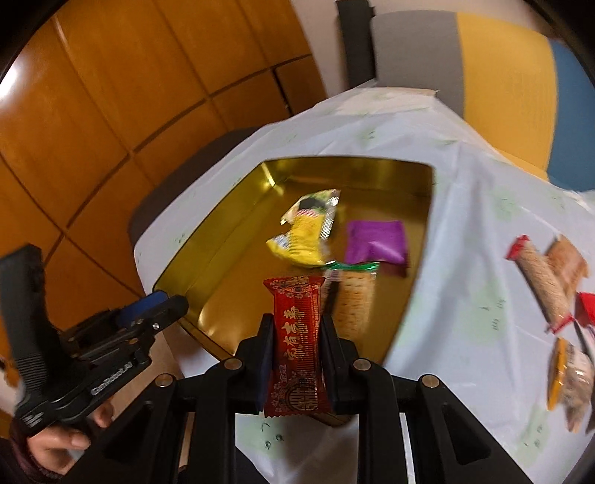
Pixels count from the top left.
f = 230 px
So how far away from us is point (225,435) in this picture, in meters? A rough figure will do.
0.05 m
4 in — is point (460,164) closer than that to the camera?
no
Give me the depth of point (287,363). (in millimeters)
99 mm
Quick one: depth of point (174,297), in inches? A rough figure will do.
6 in
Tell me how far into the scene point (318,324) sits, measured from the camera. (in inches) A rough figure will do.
4 in
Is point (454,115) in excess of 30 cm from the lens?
yes
